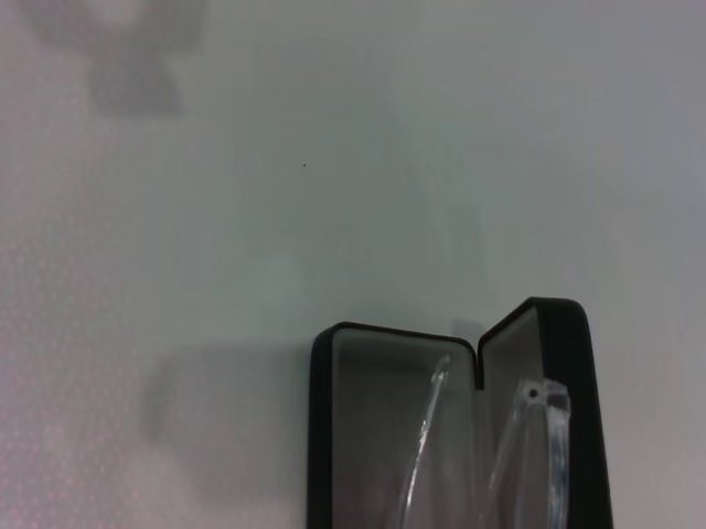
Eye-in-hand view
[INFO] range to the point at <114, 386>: 20.6 centimetres.
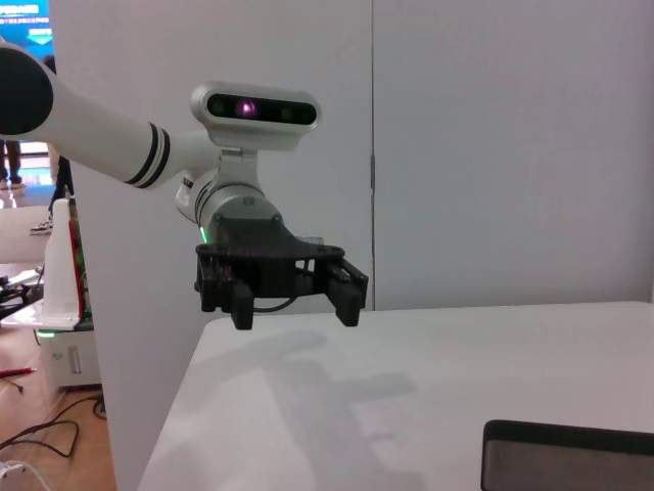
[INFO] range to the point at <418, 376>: 63.5 centimetres.
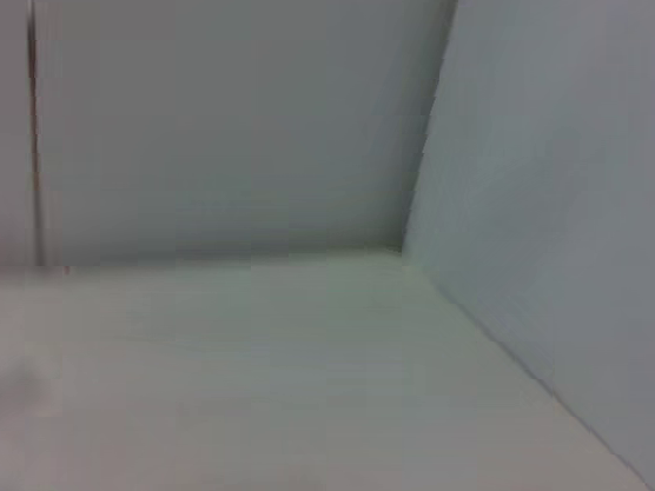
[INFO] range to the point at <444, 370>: 57.4 centimetres.
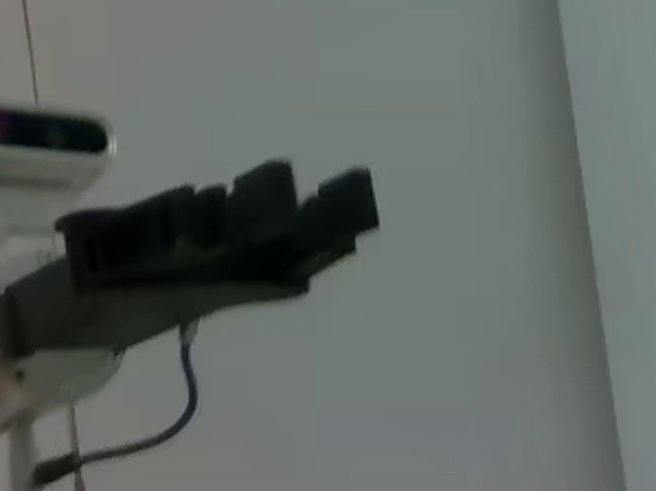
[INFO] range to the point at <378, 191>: 89.0 centimetres.
